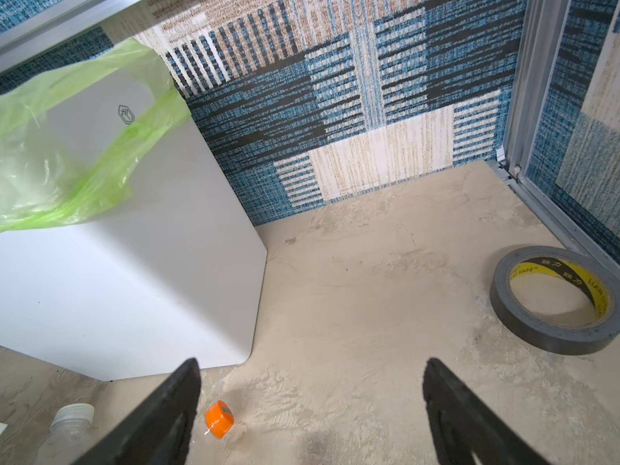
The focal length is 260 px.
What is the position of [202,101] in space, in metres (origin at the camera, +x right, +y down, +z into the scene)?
(-0.173, -0.198, 0.425)

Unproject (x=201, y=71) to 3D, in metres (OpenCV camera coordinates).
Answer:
(-0.163, -0.227, 0.396)

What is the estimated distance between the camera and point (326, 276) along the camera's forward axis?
41.2 cm

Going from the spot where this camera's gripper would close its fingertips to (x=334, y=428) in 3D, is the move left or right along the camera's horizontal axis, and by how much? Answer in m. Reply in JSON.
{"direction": "right", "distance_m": 0.027}

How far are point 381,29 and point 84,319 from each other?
19.22 inches

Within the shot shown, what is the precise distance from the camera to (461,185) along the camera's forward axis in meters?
0.44

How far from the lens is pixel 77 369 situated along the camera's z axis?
1.241ft

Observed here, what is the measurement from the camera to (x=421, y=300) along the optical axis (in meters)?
0.34

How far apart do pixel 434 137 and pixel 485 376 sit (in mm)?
355

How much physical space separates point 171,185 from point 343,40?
0.30 metres

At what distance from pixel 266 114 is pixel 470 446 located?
454 millimetres

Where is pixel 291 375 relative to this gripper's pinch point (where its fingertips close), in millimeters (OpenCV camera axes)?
(-23, 118, 236)

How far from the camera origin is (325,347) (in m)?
0.34

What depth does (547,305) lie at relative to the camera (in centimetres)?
28.8

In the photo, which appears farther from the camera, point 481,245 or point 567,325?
point 481,245

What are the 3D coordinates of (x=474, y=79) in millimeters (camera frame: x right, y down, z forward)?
(255, -222, 400)

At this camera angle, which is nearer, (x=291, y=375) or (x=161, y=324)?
(x=161, y=324)

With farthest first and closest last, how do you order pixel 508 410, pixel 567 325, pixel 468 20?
pixel 468 20 → pixel 567 325 → pixel 508 410

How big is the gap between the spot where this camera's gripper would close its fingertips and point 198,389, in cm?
4.1

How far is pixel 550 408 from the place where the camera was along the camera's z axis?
237 mm

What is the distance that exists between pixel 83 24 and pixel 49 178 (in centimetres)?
28.5

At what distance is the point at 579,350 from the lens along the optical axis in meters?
0.25

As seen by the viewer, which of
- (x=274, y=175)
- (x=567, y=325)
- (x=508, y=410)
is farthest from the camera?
(x=274, y=175)

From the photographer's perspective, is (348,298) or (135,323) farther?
(348,298)

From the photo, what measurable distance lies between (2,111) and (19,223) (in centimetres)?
6.6

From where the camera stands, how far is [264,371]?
346 mm

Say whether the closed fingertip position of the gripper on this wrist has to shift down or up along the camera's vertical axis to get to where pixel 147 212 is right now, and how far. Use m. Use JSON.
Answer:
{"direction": "up", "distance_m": 0.066}
